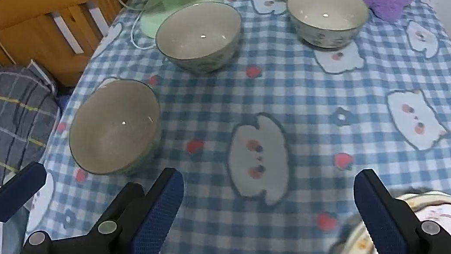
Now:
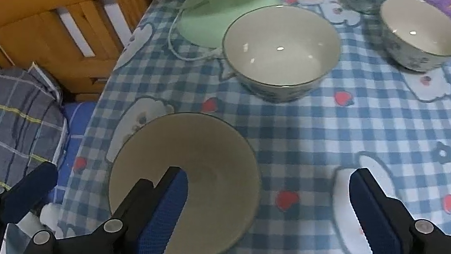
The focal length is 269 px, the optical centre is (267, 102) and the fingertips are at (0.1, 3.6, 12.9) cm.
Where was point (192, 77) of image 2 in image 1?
[144, 61]
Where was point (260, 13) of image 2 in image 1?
[187, 10]
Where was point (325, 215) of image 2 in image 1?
[221, 159]
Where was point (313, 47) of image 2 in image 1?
[227, 33]
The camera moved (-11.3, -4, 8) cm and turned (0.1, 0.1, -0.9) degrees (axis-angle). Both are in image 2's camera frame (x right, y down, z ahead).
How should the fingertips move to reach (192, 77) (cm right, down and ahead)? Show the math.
Same point in image 1: (144, 61)
Lens distortion: too large to triangulate
Estimated depth ≈ 34.1 cm
Right of the camera ≈ -9.9 cm
Down from the camera ≈ -3.3 cm
Offset = (right, down, depth) - fingertips = (-9.9, -3.3, 34.1) - (0.1, 3.6, 12.9) = (-10.0, -6.9, 21.2) cm
Between the fingers? no
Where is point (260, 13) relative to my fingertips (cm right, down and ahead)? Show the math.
Same point in image 1: (187, 10)
Lens distortion: too large to triangulate
Estimated depth ≈ 31.2 cm
Right of the camera ≈ -0.9 cm
Down from the camera ≈ -10.7 cm
Offset = (right, down, depth) - fingertips = (-0.9, -10.7, 31.2) - (0.1, 3.6, 12.9) = (-1.0, -14.3, 18.3) cm
Between the fingers? no
